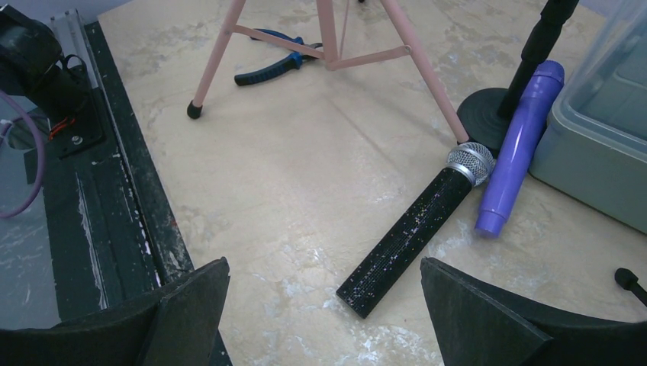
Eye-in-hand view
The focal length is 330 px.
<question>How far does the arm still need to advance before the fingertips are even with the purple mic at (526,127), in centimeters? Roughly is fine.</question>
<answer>around 23 centimeters</answer>
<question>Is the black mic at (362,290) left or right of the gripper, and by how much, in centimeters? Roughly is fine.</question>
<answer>4 centimeters right</answer>
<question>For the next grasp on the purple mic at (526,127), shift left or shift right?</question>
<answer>right</answer>
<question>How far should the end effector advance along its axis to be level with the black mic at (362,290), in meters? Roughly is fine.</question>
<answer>around 0.09 meters</answer>
